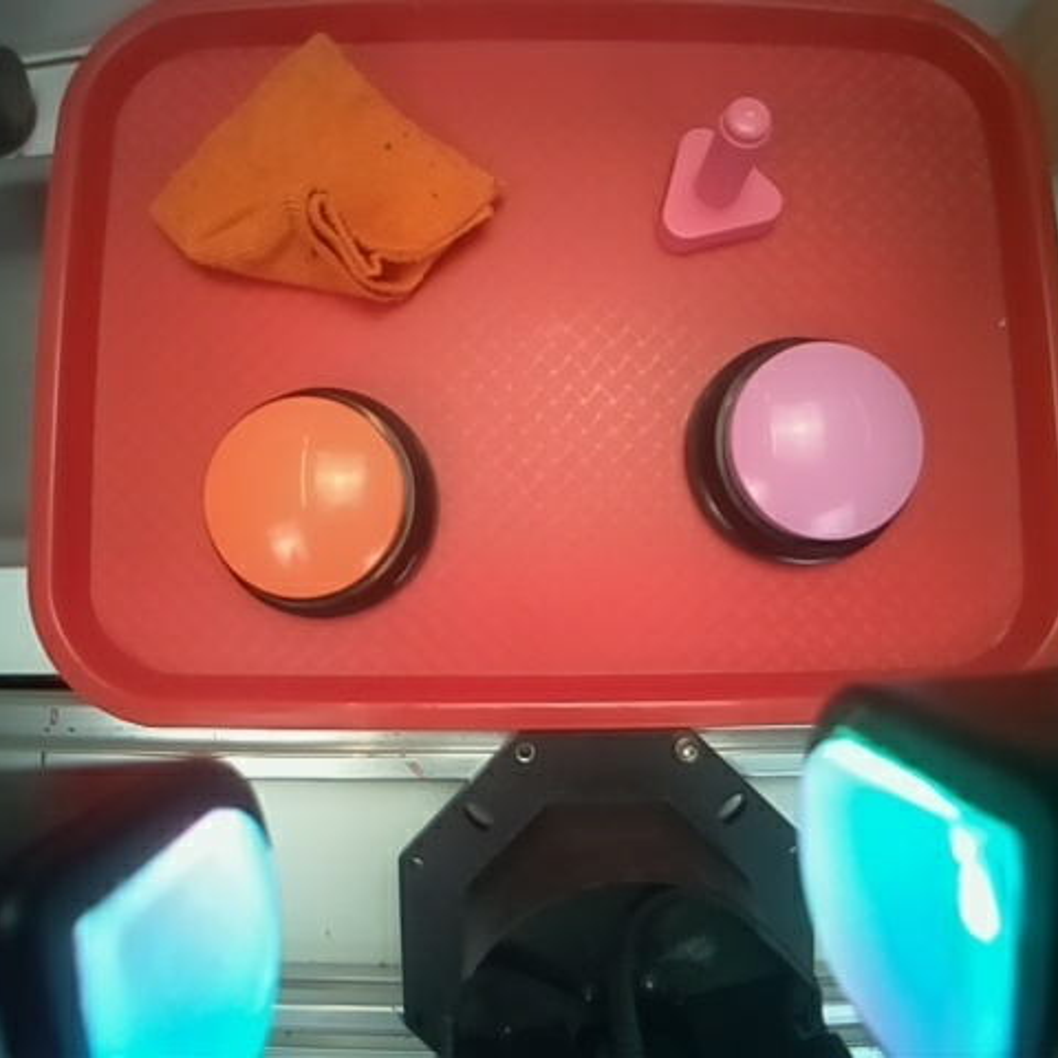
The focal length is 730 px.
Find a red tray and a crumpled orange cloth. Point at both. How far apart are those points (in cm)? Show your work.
Red tray: pixel (538, 671), depth: about 28.5 cm
Crumpled orange cloth: pixel (318, 170), depth: about 28.2 cm
Gap across the image: about 21.6 cm
Depth gap = 28.5 - 28.2 = 0.3 cm
Distance = sqrt(gap across the image^2 + depth gap^2) = sqrt(21.6^2 + 0.3^2) = 21.6 cm
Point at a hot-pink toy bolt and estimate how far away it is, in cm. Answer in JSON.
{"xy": [721, 179], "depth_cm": 26.5}
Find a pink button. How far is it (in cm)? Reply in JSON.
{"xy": [825, 437], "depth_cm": 25.4}
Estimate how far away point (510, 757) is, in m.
0.267
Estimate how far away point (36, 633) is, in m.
0.267
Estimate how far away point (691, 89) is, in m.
0.300
